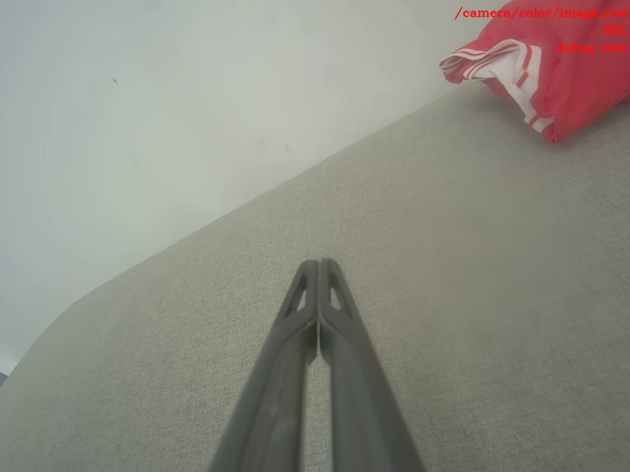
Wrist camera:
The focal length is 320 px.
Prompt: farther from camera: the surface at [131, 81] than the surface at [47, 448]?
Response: Yes

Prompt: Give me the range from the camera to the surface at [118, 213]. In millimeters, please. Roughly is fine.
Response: 716

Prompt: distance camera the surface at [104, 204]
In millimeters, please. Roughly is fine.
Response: 705

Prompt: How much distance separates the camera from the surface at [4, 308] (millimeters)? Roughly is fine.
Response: 900

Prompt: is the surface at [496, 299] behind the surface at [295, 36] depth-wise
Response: No

